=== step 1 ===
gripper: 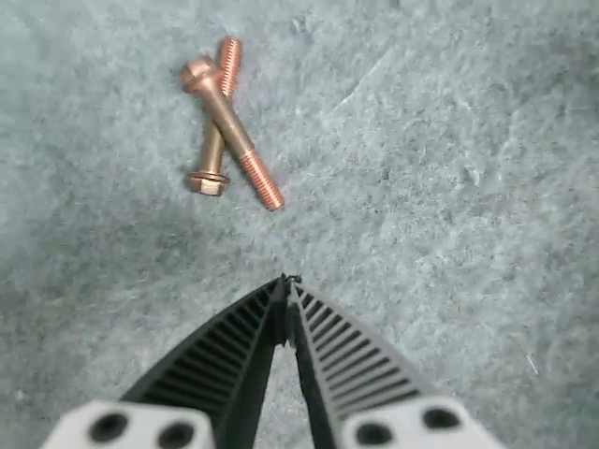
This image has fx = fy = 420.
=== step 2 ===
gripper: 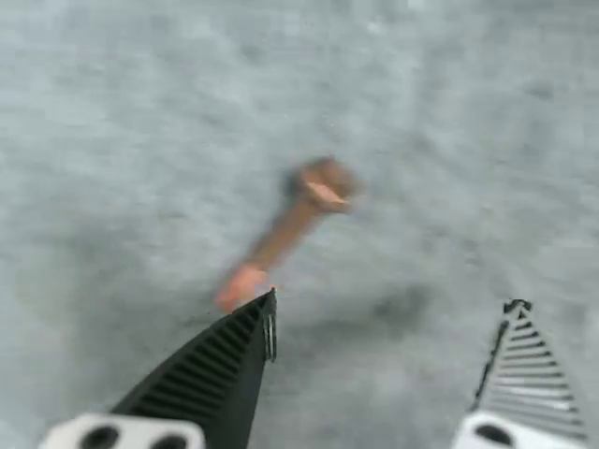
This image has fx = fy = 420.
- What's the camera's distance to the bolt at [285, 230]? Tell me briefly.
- The range from the camera to the bolt at [285, 230] is 156 mm.
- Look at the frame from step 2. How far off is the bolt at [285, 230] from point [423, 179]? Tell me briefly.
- Measured point to point, point [423, 179] and the bolt at [285, 230] are 52 mm apart.
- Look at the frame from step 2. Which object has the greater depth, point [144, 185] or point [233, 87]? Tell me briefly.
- Checking point [144, 185] against point [233, 87], the farther from the camera turns out to be point [144, 185].
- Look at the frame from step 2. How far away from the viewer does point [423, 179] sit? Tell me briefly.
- The camera is separated from point [423, 179] by 140 mm.
